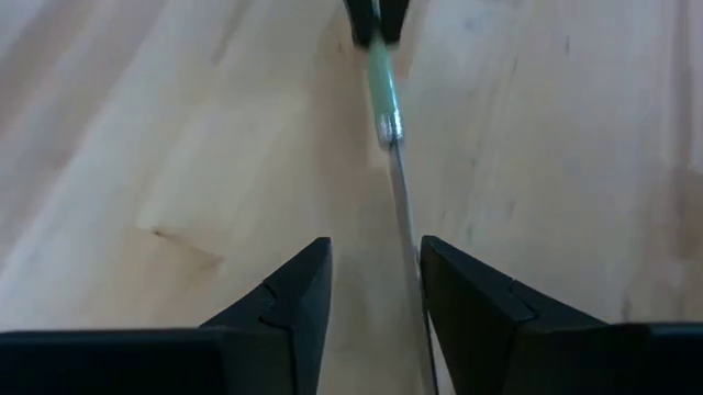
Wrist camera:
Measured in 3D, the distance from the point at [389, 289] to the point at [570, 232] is 6.4 cm.
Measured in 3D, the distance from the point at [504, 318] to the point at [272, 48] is 15.0 cm.
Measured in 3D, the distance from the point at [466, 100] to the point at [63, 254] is 17.3 cm.
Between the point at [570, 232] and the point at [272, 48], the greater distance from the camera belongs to the point at [272, 48].
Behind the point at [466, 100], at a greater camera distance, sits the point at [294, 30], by 2.6 cm.
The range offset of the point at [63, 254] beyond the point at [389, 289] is 2.1 cm.
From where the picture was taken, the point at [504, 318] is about 6.4 cm away.
